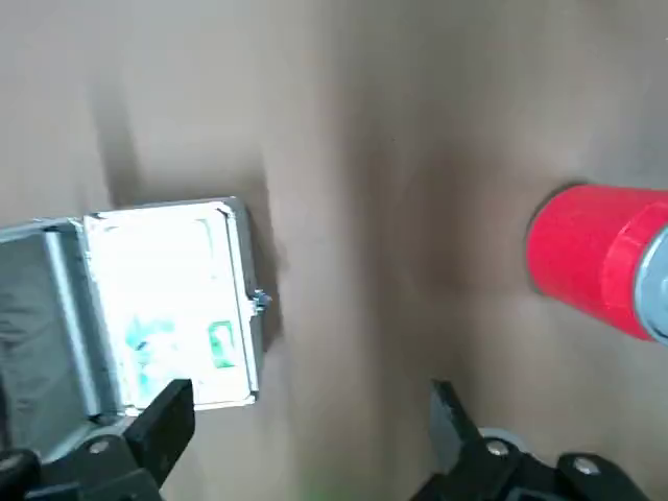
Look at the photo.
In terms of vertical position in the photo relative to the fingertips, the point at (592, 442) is further down.
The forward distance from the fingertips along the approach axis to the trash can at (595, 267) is 32.1 cm.
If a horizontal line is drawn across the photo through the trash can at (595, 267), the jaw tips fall below it.
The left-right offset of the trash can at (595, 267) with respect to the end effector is 30.6 cm right.
